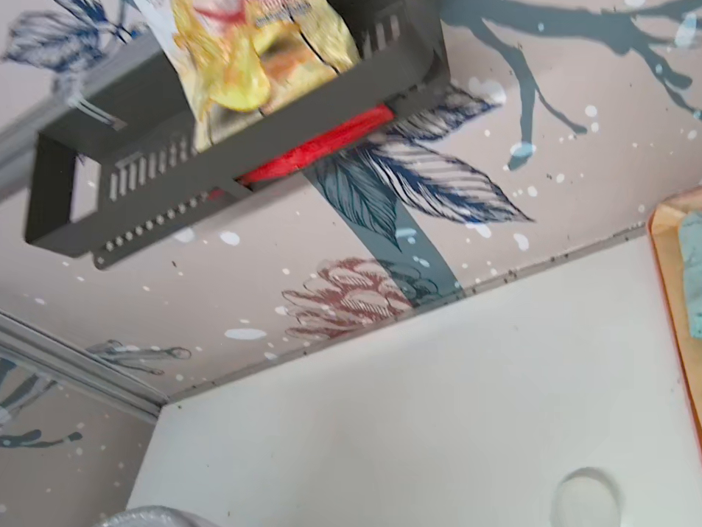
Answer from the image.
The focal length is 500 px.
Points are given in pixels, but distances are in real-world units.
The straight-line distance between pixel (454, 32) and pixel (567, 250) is 32 centimetres.
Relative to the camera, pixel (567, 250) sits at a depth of 65 centimetres.
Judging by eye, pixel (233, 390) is 90 centimetres from the camera.
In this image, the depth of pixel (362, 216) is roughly 68 centimetres.
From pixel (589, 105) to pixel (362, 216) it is 31 centimetres.
